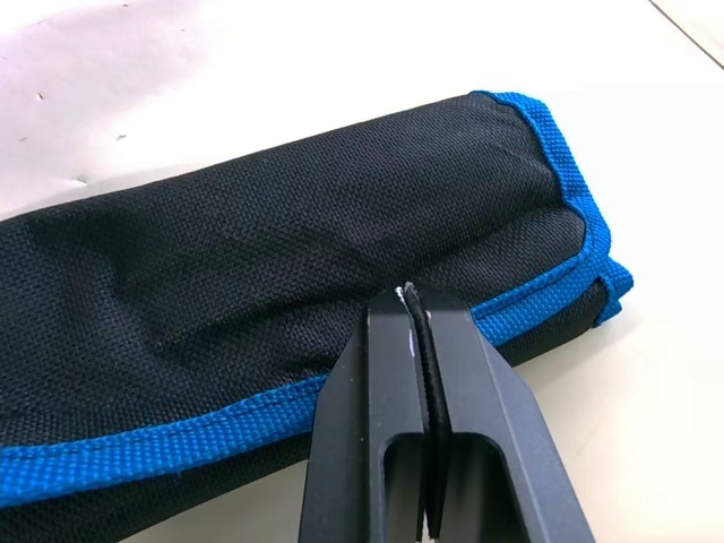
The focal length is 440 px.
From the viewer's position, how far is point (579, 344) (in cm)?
12.2

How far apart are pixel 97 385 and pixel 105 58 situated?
0.13 meters

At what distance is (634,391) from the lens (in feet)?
0.38

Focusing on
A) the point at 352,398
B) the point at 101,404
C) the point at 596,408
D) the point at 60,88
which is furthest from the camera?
the point at 60,88

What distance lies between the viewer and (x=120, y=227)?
10.1 centimetres

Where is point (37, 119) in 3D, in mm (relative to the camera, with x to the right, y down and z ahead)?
(-108, -50, 143)

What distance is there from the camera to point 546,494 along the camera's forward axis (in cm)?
5.3

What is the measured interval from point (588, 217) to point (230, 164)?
0.314 feet

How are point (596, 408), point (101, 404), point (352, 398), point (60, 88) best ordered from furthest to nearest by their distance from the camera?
point (60, 88), point (596, 408), point (101, 404), point (352, 398)

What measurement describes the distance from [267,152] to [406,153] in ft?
0.12

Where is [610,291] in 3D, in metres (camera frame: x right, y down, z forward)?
(0.062, 0.006, 0.109)

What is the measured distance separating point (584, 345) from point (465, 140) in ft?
0.22

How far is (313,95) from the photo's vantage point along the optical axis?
6.12 inches

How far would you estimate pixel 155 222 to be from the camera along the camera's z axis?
10.2cm

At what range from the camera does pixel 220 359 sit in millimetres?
92

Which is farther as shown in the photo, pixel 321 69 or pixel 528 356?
pixel 321 69

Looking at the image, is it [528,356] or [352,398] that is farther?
[528,356]

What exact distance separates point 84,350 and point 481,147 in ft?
0.35

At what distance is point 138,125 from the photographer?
146mm

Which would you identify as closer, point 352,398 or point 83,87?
point 352,398

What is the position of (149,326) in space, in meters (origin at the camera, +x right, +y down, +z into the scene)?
(-0.045, 0.012, 0.093)

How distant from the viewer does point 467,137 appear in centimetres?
12.4

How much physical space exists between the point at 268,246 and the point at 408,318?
0.136 ft
